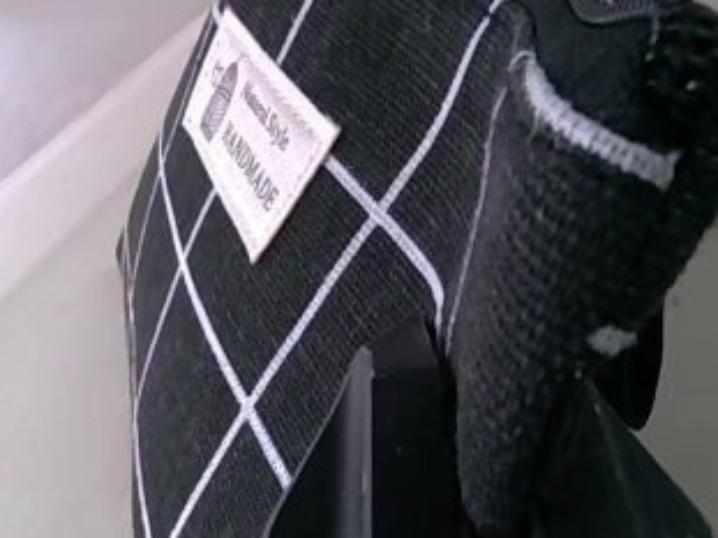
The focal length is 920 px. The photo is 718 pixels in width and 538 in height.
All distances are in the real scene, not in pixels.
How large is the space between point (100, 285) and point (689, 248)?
0.716 feet

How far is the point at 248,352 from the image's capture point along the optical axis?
0.459ft

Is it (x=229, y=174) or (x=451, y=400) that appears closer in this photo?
(x=451, y=400)

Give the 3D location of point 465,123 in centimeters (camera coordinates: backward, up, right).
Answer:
(-10.7, 1.7, 1.2)

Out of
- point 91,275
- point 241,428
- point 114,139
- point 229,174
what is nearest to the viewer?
point 241,428

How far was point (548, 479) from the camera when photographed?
6.5 cm

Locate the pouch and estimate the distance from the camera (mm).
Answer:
(335, 190), 130 mm

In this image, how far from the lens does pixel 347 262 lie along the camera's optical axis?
0.401 ft

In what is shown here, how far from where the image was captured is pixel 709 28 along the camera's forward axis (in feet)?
0.20

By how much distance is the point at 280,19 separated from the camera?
0.16 metres

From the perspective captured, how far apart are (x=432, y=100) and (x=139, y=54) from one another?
0.34 meters

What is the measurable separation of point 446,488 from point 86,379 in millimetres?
174

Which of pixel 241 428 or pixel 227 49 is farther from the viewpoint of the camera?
pixel 227 49

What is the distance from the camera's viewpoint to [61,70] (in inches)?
17.14

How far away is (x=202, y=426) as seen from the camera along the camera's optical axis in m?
0.15

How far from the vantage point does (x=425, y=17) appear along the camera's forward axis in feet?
0.39

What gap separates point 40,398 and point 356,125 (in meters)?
0.13

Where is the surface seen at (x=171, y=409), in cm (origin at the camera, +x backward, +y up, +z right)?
(-16.1, -2.5, -3.3)
